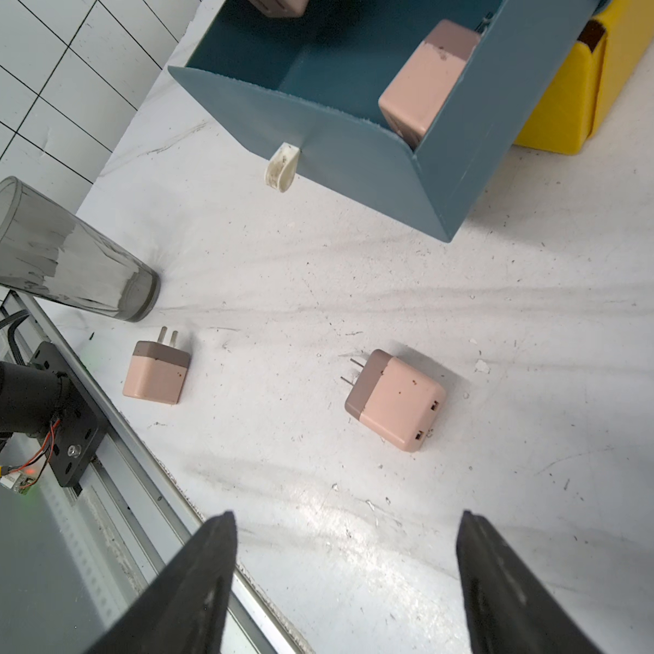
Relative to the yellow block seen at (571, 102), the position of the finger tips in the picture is lower.
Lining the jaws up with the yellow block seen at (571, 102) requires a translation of 0.120 meters to the right and 0.101 meters up.
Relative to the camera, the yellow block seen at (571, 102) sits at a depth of 0.198 meters.
